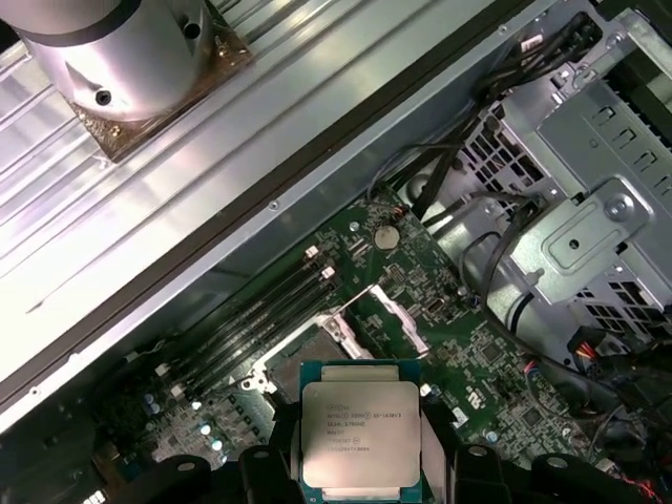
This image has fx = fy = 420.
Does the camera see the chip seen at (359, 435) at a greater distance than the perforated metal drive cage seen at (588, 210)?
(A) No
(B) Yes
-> A
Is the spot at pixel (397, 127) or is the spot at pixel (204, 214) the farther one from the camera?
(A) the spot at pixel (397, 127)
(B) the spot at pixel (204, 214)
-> B
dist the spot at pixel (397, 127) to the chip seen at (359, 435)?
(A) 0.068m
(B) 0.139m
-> B
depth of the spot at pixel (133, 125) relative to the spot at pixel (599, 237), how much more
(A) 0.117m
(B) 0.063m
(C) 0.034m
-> A
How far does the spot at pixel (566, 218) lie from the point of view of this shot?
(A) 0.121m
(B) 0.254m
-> B
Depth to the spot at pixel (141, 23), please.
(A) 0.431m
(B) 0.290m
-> B
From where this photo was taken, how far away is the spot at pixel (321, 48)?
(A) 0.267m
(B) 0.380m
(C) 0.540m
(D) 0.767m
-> B
